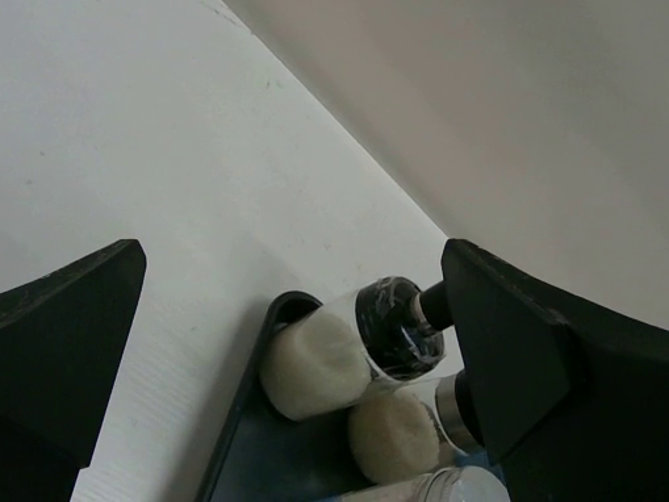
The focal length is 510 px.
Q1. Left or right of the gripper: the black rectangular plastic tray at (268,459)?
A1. left

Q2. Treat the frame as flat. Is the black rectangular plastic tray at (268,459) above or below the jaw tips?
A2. below

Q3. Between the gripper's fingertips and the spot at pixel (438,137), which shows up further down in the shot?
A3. the gripper's fingertips

